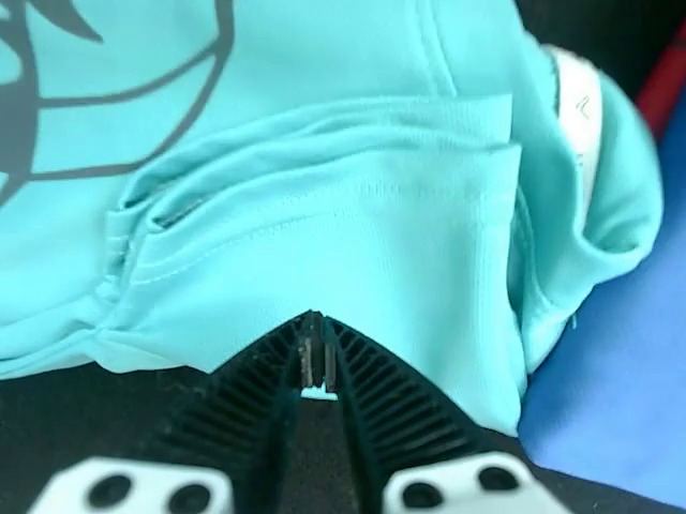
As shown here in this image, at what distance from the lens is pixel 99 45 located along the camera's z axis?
139mm

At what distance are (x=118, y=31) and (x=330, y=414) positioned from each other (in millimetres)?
150

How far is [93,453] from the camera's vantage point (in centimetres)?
20.8

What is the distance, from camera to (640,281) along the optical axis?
0.117 metres

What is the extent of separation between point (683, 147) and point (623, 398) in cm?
6.5

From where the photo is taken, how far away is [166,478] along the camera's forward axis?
7.6 centimetres

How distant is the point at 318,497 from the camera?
211 mm

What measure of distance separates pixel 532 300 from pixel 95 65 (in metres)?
0.141

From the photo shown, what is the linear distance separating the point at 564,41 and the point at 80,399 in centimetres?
21.6

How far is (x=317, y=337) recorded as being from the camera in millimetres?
122

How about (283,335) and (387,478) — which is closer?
(387,478)

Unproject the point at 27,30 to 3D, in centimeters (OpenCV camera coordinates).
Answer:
(-9.0, -6.4, 14.0)

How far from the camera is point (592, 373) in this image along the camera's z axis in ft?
0.422

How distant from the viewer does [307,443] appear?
0.200 m

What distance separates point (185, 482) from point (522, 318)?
104mm

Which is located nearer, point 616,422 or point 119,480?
point 119,480

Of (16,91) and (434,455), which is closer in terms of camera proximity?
(434,455)

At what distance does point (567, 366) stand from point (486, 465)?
0.067 metres

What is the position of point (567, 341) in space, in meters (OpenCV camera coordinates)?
(0.063, 0.025, 0.135)

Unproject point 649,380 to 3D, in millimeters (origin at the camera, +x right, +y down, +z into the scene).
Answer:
(79, 33, 124)

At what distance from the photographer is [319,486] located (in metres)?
0.208
